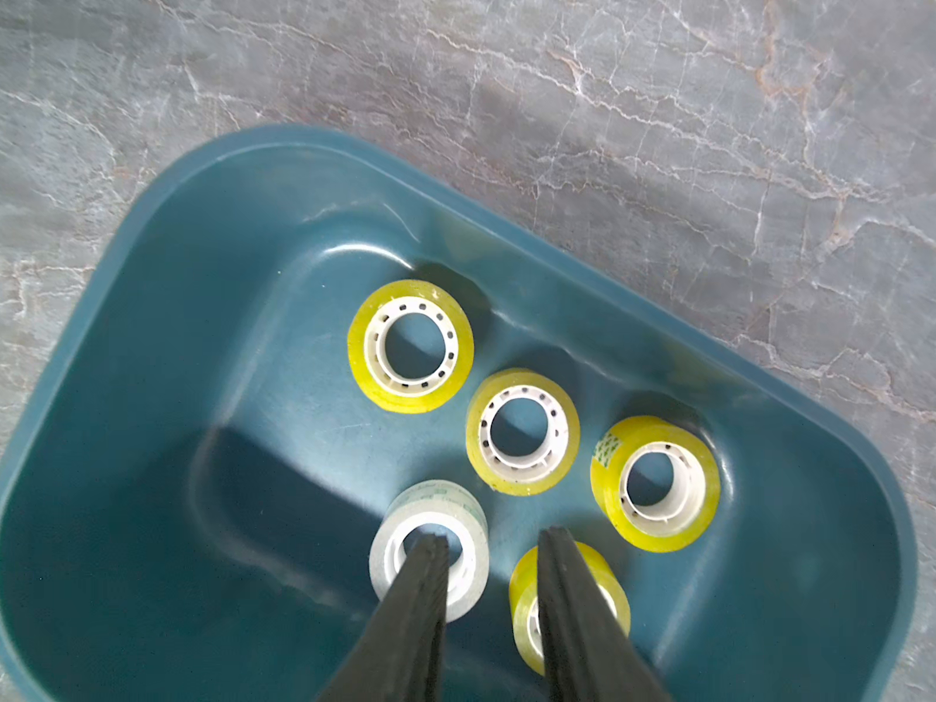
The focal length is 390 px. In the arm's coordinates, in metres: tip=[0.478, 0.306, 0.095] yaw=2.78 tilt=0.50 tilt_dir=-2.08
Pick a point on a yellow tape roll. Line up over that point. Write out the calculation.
Yellow tape roll: pixel (410, 396)
Spot straight below the gripper: (483, 487)
Offset right in the picture ≈ -0.029 m
Offset up in the picture ≈ 0.033 m
Picture right, in the arm's axes = (cos(yaw), sin(yaw)) = (cos(2.78), sin(2.78)) = (-0.935, 0.354)
Picture up, in the arm's axes = (-sin(yaw), cos(yaw)) = (-0.354, -0.935)
Move = offset right · picture right + offset up · picture up = -0.029 · (-0.935, 0.354) + 0.033 · (-0.354, -0.935) = (0.015, -0.041) m
Goal = tip + move = (0.478, 0.306) + (0.015, -0.041) = (0.493, 0.265) m
Distance to move = √(0.015² + (-0.041)²) = 0.044 m
Already lined up (within 0.02 m)? 0.044 ≥ 0.02, so no
